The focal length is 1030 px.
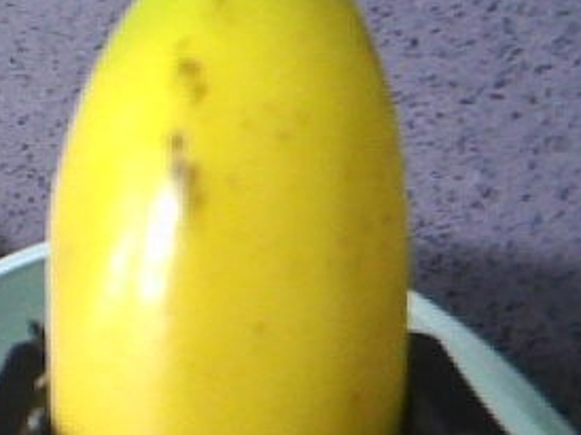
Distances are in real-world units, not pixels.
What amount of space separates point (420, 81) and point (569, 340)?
0.284 feet

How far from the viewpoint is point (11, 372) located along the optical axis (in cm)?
9.9

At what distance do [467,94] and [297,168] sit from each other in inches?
8.94

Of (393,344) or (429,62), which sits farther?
(429,62)

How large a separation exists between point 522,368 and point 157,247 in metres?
0.203

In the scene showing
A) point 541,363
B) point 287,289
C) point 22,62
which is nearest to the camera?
point 287,289

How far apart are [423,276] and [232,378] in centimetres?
21.0

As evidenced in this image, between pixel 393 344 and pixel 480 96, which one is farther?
pixel 480 96

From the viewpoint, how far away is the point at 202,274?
0.271 feet

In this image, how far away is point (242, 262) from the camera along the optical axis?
0.083 m

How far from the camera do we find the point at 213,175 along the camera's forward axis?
0.083 meters

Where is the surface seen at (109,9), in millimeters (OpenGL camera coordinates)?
(-65, 75, -366)

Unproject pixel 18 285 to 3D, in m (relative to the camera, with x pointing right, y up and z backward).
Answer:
(-0.058, -0.015, -0.219)

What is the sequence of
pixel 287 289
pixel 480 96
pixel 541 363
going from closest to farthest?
1. pixel 287 289
2. pixel 541 363
3. pixel 480 96

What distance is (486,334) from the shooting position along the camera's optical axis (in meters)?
0.277

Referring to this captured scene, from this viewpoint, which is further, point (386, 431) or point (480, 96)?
point (480, 96)

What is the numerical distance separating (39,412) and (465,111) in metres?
0.227

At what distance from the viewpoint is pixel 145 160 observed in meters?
0.085

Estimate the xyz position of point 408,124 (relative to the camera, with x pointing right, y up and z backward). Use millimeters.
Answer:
(34, 27, -307)

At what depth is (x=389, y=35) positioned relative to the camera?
1.052ft

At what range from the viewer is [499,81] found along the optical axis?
0.302m

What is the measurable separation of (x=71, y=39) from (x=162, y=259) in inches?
11.84

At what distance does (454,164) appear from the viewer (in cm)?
29.7
